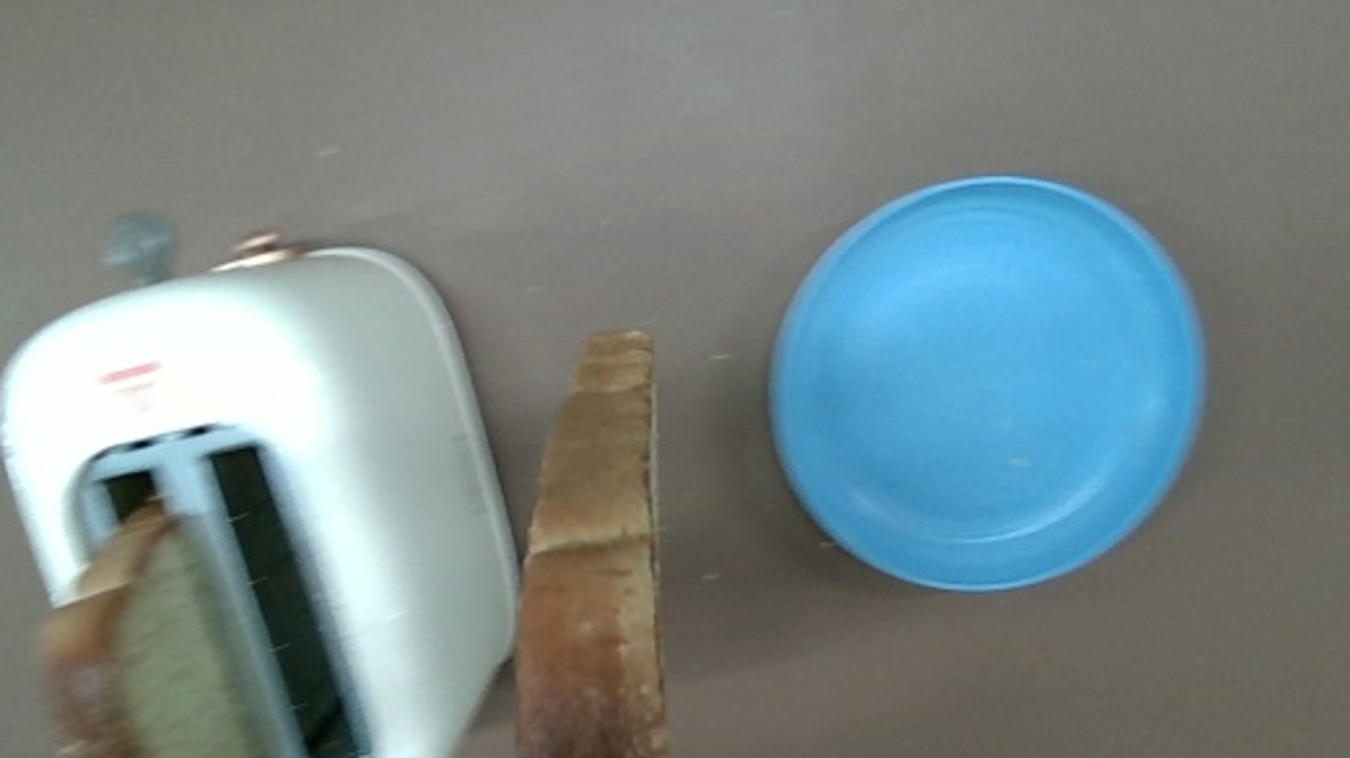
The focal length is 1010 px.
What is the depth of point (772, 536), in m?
0.518
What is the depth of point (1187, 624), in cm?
51.9
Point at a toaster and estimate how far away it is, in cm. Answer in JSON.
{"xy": [284, 398], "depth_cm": 34.9}
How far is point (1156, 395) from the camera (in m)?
0.479
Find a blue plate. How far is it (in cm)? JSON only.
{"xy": [990, 359], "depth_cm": 48.6}
